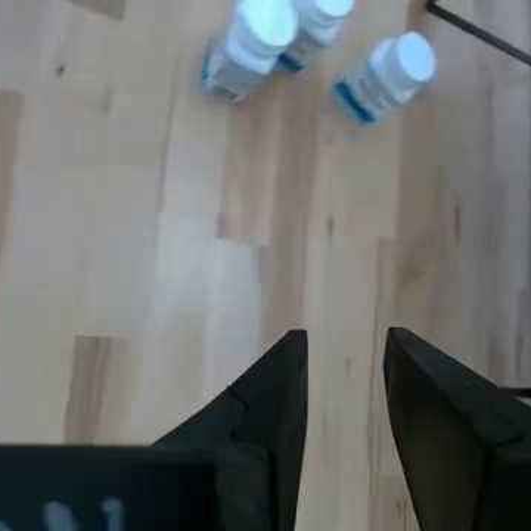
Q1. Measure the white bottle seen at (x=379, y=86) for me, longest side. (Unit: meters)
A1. Estimated 0.088m.

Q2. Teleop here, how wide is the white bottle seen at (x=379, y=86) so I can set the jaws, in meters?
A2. Around 0.048m across.

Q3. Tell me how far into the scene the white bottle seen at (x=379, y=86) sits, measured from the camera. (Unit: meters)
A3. The depth is 0.396m.

